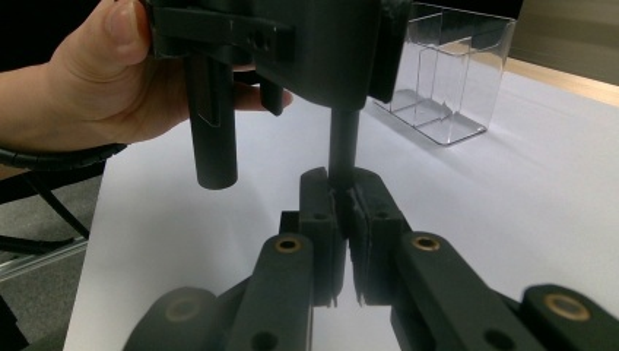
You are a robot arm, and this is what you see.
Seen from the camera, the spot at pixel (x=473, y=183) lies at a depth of 0.254 m.
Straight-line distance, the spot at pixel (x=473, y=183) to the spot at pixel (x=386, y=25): 0.222 m.
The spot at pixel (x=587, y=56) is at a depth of 1.188 m.
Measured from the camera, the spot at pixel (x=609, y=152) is 0.260 m away.
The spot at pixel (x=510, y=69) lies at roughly 0.462 m from the camera.
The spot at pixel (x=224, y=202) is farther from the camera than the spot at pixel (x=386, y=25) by 0.209 m.
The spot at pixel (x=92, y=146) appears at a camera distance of 0.204 m.
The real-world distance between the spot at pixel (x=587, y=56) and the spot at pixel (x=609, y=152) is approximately 1.299 m.
